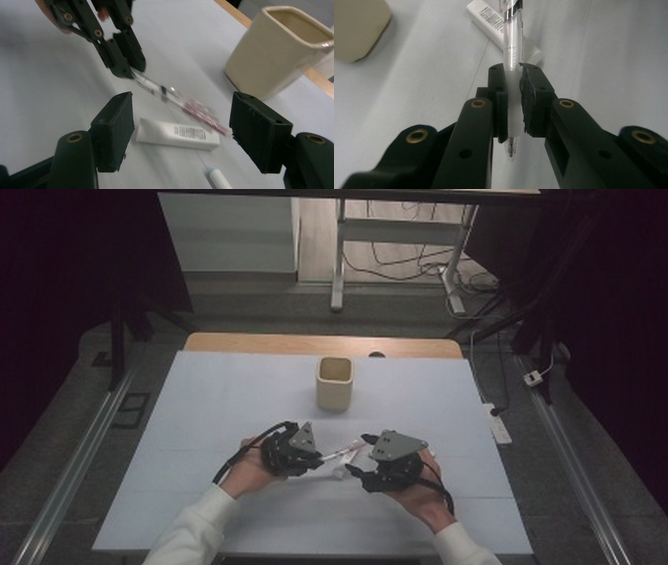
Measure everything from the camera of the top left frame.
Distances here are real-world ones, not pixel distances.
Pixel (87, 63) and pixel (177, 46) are 15.1 centimeters apart.
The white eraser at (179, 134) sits 17.7 centimeters from the camera.
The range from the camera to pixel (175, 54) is 28.9 centimeters.
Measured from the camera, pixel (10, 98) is 18.2 centimeters away.
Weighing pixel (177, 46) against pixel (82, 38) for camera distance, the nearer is pixel (82, 38).
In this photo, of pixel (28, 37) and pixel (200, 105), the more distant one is pixel (28, 37).
